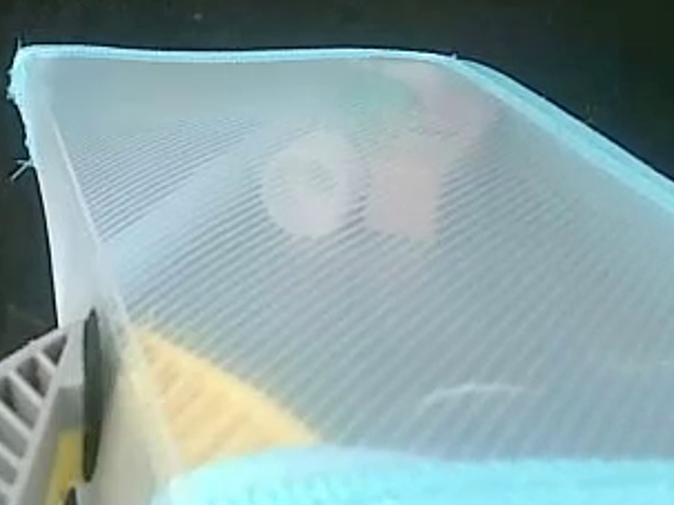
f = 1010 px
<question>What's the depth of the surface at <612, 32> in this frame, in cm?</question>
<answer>32.4 centimetres, roughly.</answer>
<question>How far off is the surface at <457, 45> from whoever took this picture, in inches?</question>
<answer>12.4 inches, roughly.</answer>
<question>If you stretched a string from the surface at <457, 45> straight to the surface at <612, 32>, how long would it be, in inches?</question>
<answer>approx 1.9 inches</answer>
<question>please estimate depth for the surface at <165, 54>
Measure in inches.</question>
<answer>The camera is 11.1 inches from the surface at <165, 54>.</answer>
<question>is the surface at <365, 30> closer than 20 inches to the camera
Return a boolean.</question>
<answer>true</answer>
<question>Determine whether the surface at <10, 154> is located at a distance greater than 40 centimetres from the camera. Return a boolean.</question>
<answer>false</answer>
